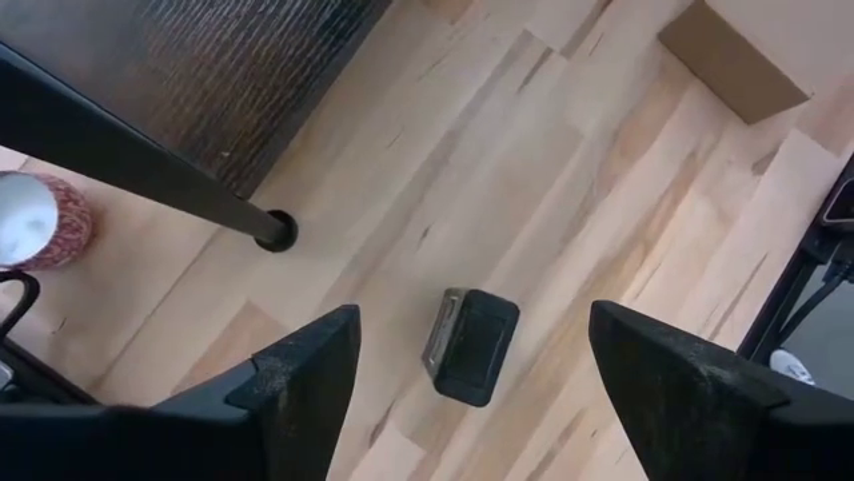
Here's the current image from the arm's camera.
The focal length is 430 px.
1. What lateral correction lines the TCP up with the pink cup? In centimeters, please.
left: 24.6
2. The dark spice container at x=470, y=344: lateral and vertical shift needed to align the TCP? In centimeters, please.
right: 1.1, then down: 7.1
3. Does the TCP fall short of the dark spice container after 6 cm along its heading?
Yes.
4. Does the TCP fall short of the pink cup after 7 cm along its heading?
Yes.
